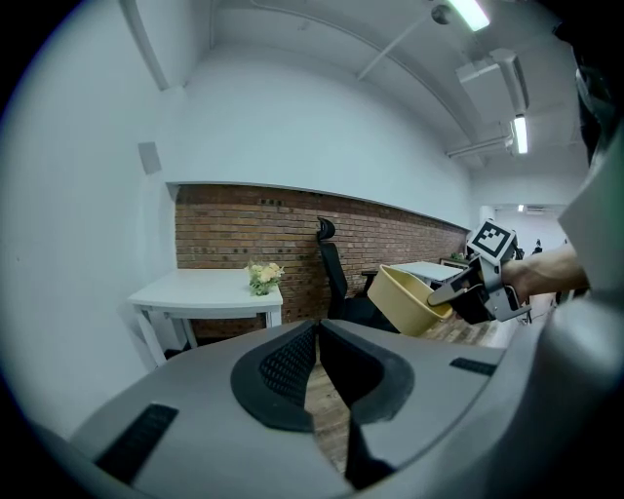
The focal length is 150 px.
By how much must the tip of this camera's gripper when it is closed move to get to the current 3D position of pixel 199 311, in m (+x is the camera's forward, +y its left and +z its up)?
(0.440, 0.538, -0.237)

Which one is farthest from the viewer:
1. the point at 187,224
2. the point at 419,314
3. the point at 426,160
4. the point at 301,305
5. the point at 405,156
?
the point at 426,160

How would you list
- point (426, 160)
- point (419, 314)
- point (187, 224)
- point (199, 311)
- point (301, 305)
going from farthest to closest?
point (426, 160)
point (301, 305)
point (187, 224)
point (199, 311)
point (419, 314)

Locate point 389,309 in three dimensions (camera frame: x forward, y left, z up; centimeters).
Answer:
(18.1, -10.3, -8.3)

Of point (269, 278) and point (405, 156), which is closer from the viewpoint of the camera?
point (269, 278)

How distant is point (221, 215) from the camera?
1059mm

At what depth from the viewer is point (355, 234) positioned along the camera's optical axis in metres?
1.525

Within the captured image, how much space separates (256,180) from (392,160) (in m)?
1.531

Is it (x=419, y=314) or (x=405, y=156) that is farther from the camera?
(x=405, y=156)

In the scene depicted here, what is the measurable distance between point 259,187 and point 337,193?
0.675m

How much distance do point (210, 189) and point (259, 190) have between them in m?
0.411

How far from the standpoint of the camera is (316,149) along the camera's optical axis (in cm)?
114.0

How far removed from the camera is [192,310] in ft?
1.765

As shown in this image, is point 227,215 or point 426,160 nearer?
point 227,215

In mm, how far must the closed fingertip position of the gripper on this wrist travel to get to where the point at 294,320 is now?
1445

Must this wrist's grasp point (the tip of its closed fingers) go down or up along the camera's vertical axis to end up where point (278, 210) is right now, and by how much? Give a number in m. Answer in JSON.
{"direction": "up", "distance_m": 0.386}

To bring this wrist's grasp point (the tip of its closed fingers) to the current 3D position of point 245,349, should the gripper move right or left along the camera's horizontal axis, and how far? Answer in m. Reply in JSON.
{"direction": "left", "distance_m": 0.042}

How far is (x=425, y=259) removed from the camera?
2.105 metres

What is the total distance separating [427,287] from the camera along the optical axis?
0.858ft

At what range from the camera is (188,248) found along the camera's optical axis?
0.982 metres

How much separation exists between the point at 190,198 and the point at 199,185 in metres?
0.124

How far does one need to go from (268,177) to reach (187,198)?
690 millimetres

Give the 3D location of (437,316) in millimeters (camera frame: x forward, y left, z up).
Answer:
(137, -148, -81)

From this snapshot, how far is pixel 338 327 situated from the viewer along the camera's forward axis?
8.9 cm

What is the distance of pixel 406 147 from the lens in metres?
1.556

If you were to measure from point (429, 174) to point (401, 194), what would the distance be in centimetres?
91.0

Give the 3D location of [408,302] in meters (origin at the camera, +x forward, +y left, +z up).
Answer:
(0.159, -0.116, -0.067)
